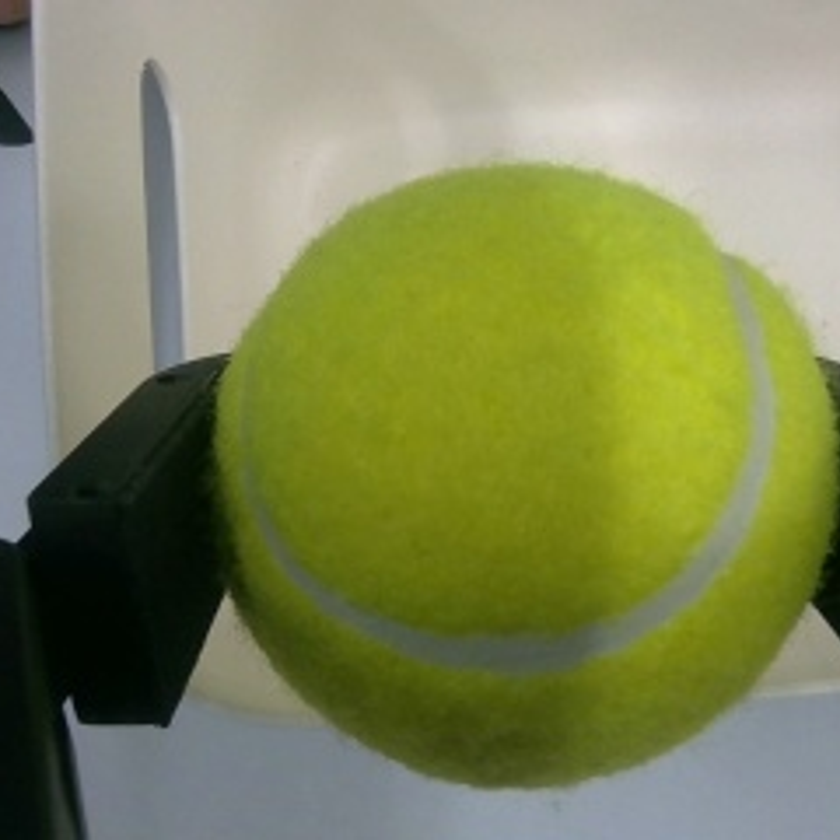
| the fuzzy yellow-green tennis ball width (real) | 63 millimetres |
